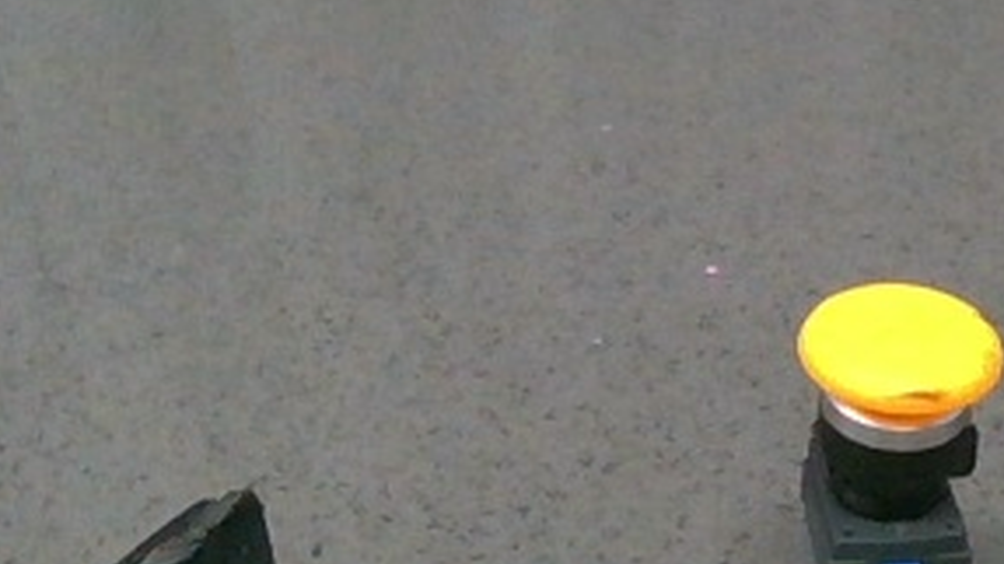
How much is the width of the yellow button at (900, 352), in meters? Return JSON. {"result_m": 0.038}
